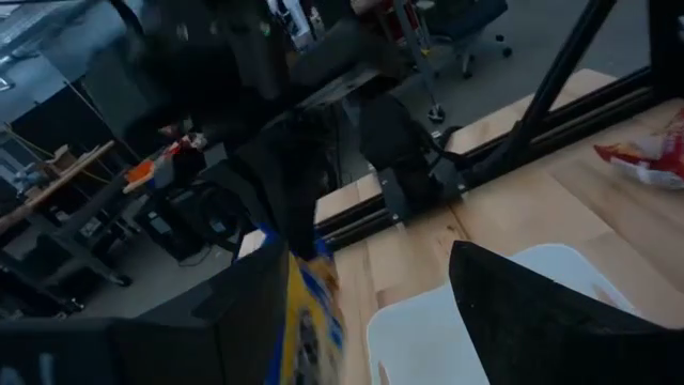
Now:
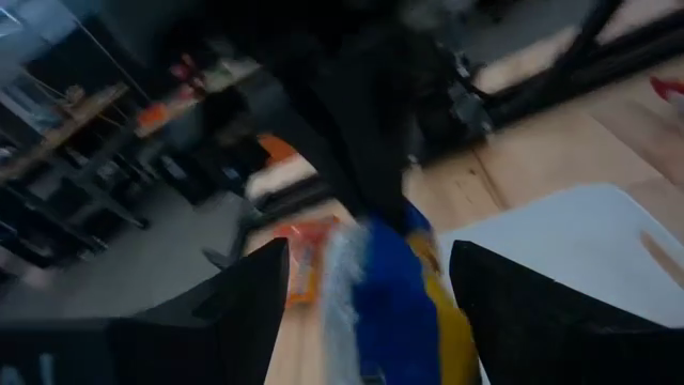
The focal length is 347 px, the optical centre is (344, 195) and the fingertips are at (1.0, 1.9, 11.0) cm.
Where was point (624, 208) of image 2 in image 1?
[578, 265]
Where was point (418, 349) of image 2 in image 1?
out of view
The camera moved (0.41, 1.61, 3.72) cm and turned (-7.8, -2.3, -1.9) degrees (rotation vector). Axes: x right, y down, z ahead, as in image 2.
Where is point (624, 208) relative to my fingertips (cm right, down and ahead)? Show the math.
Match in image 1: (578, 265)
Lens distortion: small
With the camera's turn undone = (578, 265) rotated by (7.8, 2.3, 1.9) degrees = (592, 226)
Disparity in x = 592 - 624 = -32 px
Pixels from centre = 592 - 344 = 248 px
Depth = (focal length × move right - pixels from centre × move ahead) / disparity = (347 × 0.41 - 248 × 3.72) / (-32) = (142.27 - 922.56) / (-32) = -780.29 / (-32) = 24.4 cm
Right of the camera ≈ 20.0 cm
Down from the camera ≈ 0.9 cm
From the fingertips = (right, down, depth) - fingertips = (20.0, 0.9, 24.4) - (1.0, 1.9, 11.0) = (19.0, -1.0, 13.4) cm
Between the fingers? no
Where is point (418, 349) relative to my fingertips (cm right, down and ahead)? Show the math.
Match in image 1: out of view, so can't triangulate
Depth by eye ≈ 9.4 cm
Right of the camera = (x - centre x) × depth / focal length = (418 - 344) × 9.4 / 347 = 2.0 cm
Down from the camera = (y - centre y) × depth / focal length = (349 - 195) × 9.4 / 347 = 4.2 cm
From the fingertips = (right, down, depth) - fingertips = (2.0, 4.2, 9.4) - (1.0, 1.9, 11.0) = (1.0, 2.3, -1.6) cm
Between the fingers? maybe
